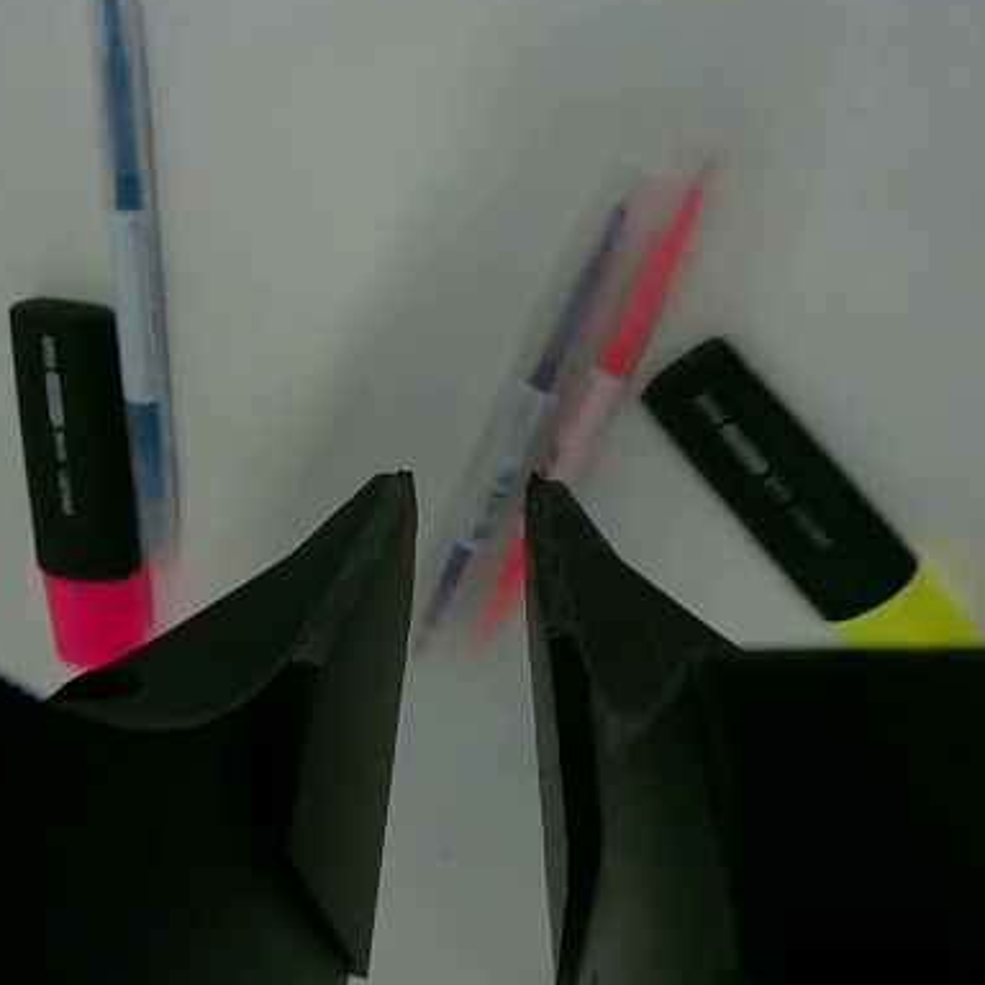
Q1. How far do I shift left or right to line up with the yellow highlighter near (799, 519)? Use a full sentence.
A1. Taken left-right from the claw, the yellow highlighter near (799, 519) is located 0.072 meters to the right.

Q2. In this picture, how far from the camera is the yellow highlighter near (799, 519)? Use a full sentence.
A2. Looking through the camera, the yellow highlighter near (799, 519) is about 0.224 meters away.

